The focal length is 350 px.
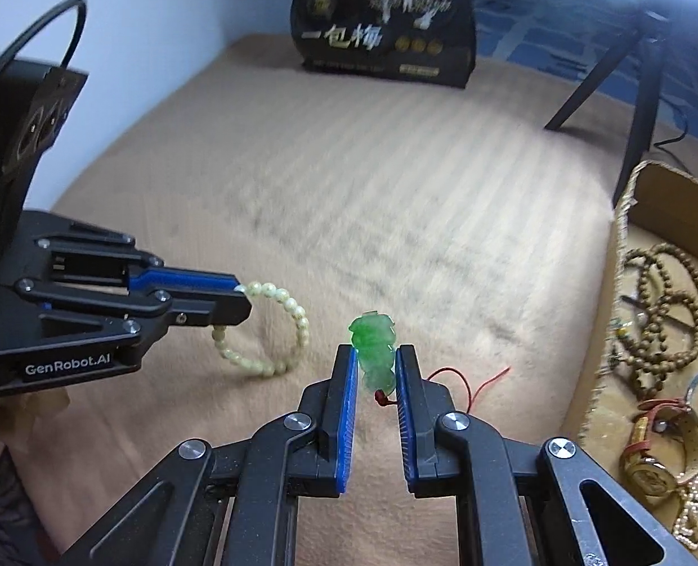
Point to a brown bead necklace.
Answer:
(670, 308)

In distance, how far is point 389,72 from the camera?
36.4cm

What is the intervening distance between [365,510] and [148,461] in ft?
0.483

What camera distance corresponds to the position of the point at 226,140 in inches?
13.93

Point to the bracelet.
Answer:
[276, 331]

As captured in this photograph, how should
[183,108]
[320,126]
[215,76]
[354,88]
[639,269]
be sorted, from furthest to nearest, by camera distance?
[215,76] → [183,108] → [354,88] → [320,126] → [639,269]

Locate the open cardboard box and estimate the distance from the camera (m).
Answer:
(620,241), 0.141 m

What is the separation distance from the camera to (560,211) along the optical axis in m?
0.233

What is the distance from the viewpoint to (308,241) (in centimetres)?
25.6

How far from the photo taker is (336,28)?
34.5 centimetres

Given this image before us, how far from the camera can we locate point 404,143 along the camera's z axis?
0.985 ft

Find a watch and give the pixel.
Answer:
(659, 449)

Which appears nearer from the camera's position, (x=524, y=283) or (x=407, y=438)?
(x=407, y=438)

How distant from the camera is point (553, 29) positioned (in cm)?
48.4

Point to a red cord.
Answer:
[472, 397]

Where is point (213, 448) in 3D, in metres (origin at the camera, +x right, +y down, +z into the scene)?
(-0.035, 0.042, 0.075)

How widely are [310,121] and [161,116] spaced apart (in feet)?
0.923

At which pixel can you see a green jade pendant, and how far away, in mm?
(375, 345), 124 mm

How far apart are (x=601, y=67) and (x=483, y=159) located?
152 mm

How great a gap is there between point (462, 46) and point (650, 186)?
0.251 meters

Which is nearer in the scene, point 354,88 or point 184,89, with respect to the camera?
point 354,88

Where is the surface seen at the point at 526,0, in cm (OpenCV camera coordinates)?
(46.1, -75.7, 60.1)

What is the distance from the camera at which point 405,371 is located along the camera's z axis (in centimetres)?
10.3
